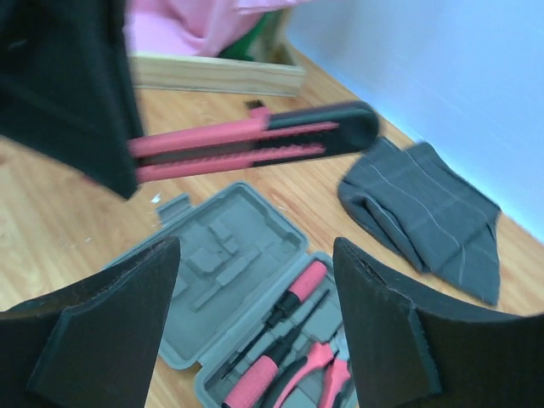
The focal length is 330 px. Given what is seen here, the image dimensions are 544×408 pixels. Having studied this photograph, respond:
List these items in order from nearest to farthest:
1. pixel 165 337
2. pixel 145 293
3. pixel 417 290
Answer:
pixel 417 290
pixel 145 293
pixel 165 337

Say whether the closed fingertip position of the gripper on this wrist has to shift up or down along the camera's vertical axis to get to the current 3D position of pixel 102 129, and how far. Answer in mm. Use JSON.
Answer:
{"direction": "up", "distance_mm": 53}

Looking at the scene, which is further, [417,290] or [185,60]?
[185,60]

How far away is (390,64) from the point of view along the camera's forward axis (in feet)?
2.051

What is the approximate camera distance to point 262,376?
0.286 metres

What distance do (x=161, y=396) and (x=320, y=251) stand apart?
9.23 inches

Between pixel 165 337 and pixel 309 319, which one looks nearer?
pixel 165 337

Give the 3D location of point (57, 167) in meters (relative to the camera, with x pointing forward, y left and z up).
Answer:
(0.380, 0.246, 0.039)

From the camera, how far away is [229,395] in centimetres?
27.5

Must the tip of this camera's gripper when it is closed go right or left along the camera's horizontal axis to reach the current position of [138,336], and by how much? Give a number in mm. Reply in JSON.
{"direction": "left", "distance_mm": 35}

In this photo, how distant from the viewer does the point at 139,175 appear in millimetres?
174

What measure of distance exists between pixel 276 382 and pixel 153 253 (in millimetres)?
226

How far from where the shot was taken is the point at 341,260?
13.3 centimetres

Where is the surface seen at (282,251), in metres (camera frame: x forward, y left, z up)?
(0.395, -0.016, -0.059)

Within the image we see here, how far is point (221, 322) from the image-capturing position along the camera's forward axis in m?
0.324

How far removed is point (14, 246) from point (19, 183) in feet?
0.260

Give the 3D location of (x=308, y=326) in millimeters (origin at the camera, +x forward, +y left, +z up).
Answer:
(334, -40, -127)

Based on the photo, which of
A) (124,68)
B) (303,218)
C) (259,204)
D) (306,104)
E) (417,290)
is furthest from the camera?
(306,104)

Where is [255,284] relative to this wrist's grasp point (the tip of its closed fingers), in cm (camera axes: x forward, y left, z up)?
(21.0, 0.9, -7.0)

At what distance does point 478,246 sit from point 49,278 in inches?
21.42

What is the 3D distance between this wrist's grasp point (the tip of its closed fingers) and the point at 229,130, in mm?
57

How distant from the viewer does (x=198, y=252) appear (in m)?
0.348

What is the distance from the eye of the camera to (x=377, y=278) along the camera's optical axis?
0.315 feet

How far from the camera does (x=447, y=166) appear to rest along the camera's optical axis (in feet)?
1.948

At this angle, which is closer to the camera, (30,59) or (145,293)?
(145,293)

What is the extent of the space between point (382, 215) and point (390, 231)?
2.4 cm

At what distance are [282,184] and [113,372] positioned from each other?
394 mm
